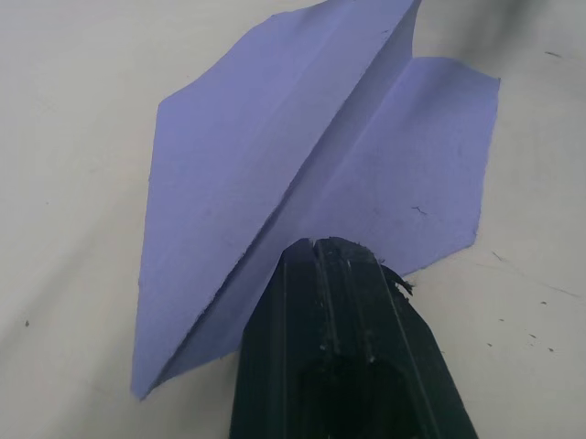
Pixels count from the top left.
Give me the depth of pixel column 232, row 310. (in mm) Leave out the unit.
84

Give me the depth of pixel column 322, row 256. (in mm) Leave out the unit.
74

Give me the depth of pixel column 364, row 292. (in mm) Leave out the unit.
65

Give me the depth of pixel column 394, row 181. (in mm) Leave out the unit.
107

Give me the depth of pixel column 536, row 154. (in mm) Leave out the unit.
112

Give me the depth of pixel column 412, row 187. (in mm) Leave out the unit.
106

